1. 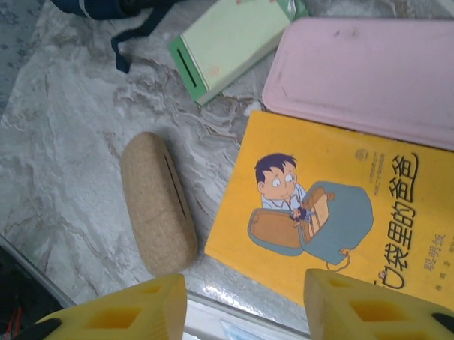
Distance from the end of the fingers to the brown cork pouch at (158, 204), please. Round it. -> 21 centimeters.
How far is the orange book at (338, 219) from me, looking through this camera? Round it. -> 23 centimeters.
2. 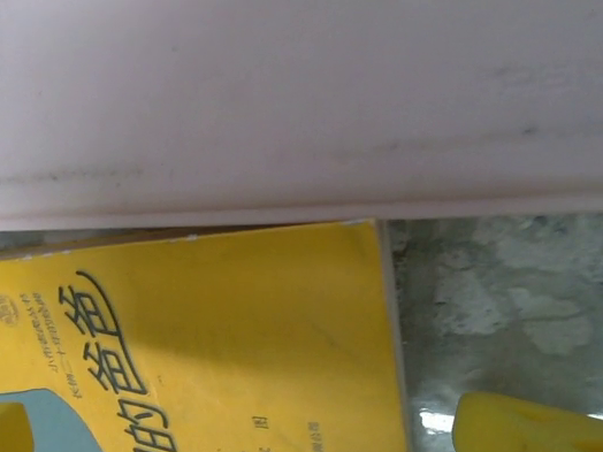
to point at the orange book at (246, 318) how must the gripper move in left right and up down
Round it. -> 0 centimeters right, 2 centimeters up.
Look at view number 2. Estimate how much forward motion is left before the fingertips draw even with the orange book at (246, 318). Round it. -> 1 centimeter.
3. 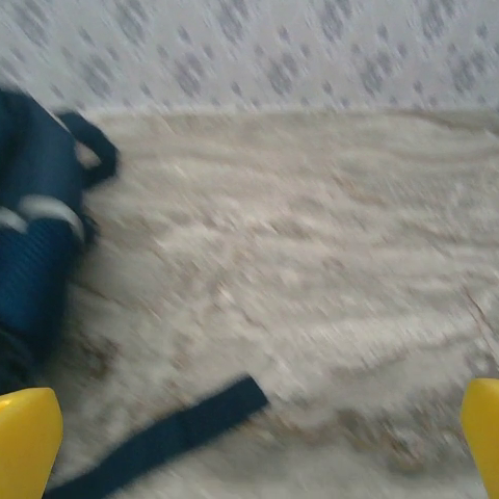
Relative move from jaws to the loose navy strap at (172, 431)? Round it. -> 5 centimeters left, 12 centimeters down, 9 centimeters forward.
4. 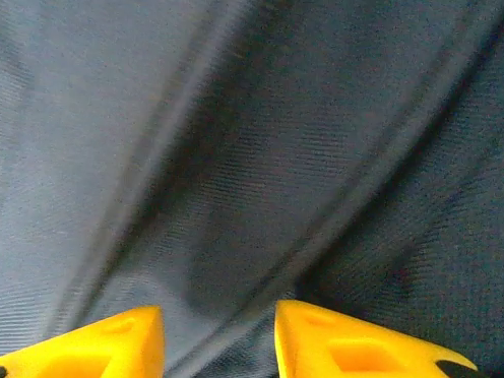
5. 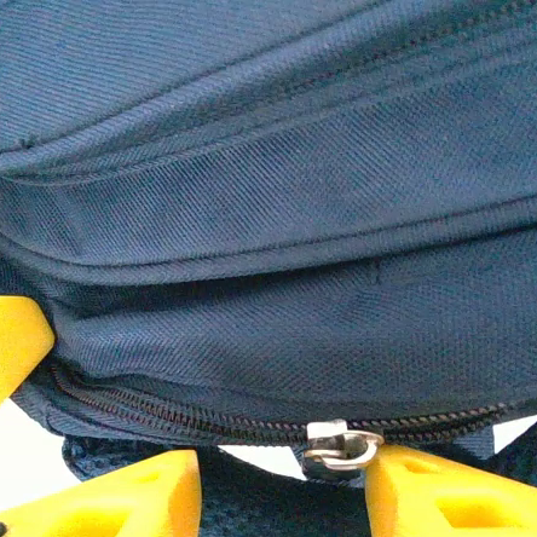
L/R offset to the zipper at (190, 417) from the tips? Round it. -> 2 centimeters left.
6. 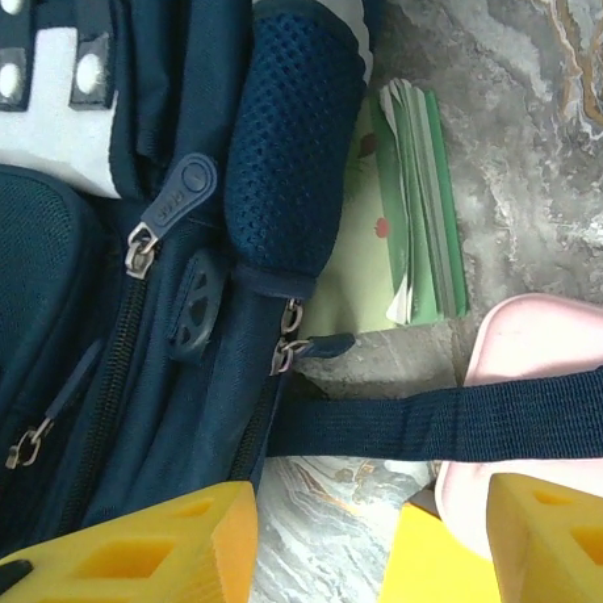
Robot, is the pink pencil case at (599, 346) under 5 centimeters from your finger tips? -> No.
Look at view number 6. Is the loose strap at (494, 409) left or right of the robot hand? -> Right.
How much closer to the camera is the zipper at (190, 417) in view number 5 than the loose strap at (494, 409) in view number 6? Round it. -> 6 centimeters.
